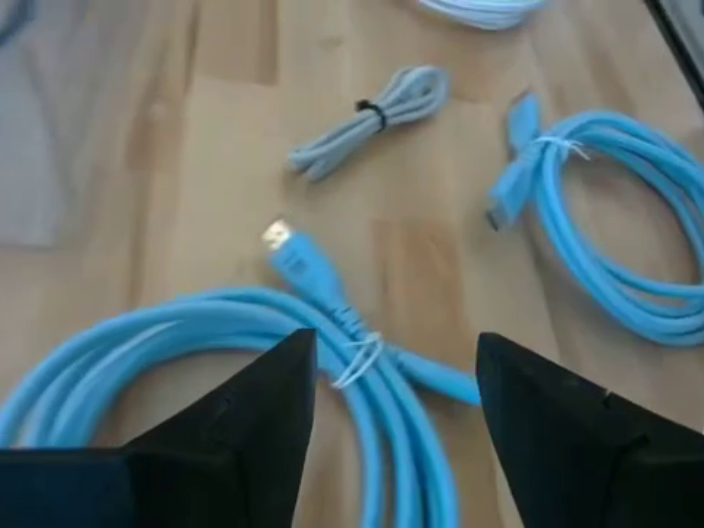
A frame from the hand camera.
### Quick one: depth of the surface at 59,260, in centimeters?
18.7 centimeters

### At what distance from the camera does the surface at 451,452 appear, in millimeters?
195 millimeters

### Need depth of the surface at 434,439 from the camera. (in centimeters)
17.4 centimeters

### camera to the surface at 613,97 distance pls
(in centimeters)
34.8 centimeters

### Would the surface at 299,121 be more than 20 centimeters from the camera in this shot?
yep

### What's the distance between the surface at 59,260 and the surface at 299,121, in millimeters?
133 millimeters

